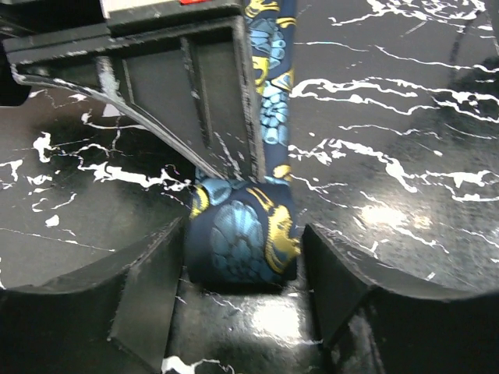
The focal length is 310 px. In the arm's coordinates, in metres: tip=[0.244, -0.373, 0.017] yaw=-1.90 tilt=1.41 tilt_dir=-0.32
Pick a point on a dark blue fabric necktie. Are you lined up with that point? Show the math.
Dark blue fabric necktie: at (242, 235)
Going straight down, the gripper lands at: (247, 234)
Offset right in the image ≈ -0.001 m
Offset up in the image ≈ -0.015 m
Image right, in the arm's axes = (cos(yaw), sin(yaw)) = (cos(-1.90), sin(-1.90)) = (-0.323, -0.946)
Image up, in the arm's axes = (-sin(yaw), cos(yaw)) = (0.946, -0.323)
Move = offset right · image right + offset up · image up = -0.001 · (-0.323, -0.946) + (-0.015) · (0.946, -0.323) = (-0.014, 0.006) m
Target = tip + move = (0.244, -0.373) + (-0.014, 0.006) = (0.230, -0.367) m
Length of the move = √((-0.014)² + 0.006²) = 0.015 m
Lined up (within 0.02 m)? 0.015 < 0.02, so yes
